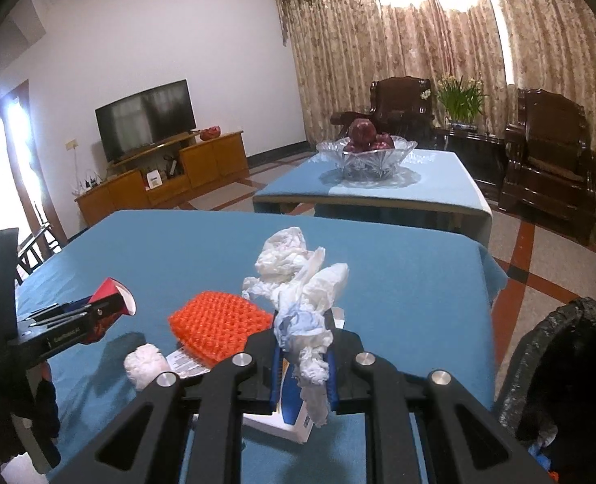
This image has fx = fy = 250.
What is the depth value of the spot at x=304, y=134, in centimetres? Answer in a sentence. The spot at x=304, y=134 sits about 386 cm away.
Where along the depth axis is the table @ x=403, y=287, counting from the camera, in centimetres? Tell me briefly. 27 cm from the camera.
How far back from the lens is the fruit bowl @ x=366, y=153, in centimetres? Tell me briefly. 52 cm or so.
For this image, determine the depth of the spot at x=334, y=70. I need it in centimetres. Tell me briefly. Roughly 280 cm from the viewpoint.
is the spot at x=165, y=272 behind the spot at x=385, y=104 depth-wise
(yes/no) No.
